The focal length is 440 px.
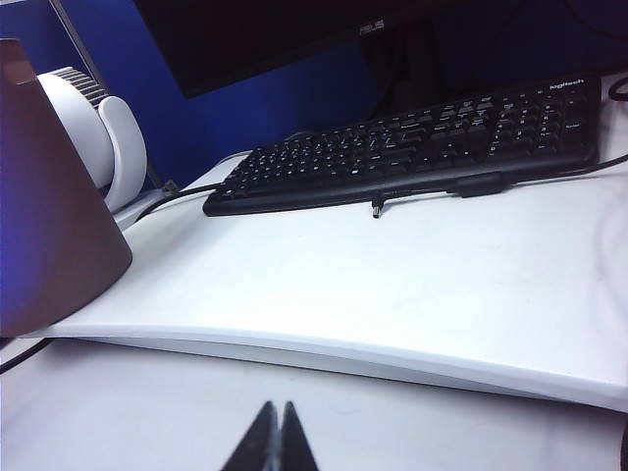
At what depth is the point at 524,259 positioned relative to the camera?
283 mm

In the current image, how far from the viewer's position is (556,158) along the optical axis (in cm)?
34.3

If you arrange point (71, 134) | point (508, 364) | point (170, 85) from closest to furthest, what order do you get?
point (508, 364) → point (71, 134) → point (170, 85)

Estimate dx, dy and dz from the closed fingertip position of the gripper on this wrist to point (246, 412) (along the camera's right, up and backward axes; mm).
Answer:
(-45, -95, -236)

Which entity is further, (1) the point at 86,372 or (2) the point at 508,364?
(1) the point at 86,372

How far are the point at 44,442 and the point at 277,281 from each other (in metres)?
0.249

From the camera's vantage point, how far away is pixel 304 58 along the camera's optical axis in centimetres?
51.0

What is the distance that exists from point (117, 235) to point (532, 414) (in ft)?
1.489

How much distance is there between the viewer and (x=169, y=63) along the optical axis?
23.69 inches

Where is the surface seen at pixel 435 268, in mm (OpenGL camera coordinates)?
(80, -24, -310)

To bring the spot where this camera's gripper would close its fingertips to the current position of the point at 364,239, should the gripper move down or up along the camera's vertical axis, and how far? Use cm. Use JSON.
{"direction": "up", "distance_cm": 3.2}

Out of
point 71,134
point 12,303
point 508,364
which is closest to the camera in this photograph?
point 508,364

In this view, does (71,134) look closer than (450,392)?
No

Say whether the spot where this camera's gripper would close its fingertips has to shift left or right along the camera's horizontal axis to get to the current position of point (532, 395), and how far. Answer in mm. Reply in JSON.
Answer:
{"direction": "right", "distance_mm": 124}

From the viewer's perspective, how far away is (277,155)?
23.15 inches

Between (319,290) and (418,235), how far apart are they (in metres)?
0.091

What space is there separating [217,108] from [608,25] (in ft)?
1.890

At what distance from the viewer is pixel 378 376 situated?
0.303 m

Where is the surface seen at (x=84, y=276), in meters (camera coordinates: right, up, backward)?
(-0.245, -0.044, -0.469)

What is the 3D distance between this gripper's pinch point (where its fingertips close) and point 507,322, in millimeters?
187

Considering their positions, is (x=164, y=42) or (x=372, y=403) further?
(x=164, y=42)

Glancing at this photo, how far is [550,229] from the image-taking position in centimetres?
29.9

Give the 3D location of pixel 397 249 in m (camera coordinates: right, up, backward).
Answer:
(0.061, -0.012, -0.348)

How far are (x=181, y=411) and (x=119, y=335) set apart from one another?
0.106 meters

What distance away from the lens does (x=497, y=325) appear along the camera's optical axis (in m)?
0.247

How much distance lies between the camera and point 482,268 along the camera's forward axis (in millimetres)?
291

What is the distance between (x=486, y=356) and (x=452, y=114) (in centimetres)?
30.4
